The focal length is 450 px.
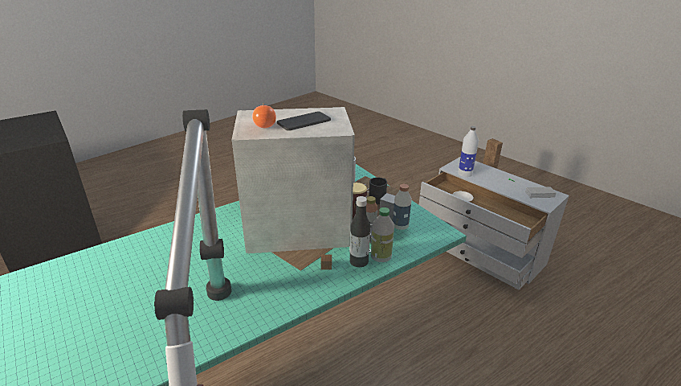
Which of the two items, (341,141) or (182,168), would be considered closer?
(182,168)

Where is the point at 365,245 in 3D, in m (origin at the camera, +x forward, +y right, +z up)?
(1.354, 0.076, -0.159)

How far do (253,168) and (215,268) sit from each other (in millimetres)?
298

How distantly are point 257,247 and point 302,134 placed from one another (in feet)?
1.330

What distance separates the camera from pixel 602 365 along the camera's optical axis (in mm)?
2189

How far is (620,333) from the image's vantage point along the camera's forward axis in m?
2.363

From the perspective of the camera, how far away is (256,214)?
1.367 m

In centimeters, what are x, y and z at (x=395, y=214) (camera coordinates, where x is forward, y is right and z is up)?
(154.6, 19.0, -7.3)

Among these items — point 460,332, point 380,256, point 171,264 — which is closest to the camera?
point 171,264

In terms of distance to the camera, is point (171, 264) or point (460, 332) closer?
point (171, 264)

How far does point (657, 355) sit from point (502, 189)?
3.665ft

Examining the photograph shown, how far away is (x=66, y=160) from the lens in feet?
8.055

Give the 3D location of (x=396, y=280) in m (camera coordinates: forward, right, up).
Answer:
(2.694, 0.335, -0.524)

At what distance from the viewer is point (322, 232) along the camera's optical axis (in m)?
1.433

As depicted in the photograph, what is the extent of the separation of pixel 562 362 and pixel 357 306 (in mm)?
1057

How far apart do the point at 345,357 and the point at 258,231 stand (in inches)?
43.46

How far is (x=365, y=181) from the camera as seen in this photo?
1.850 meters

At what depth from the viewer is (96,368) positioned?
1.068 m

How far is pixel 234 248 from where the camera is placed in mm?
1467

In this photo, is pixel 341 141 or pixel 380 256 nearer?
pixel 341 141

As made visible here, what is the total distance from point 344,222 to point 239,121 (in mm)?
449

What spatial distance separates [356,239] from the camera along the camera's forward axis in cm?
133.7

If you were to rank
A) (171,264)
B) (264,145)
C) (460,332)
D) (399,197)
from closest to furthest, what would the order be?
(171,264), (264,145), (399,197), (460,332)
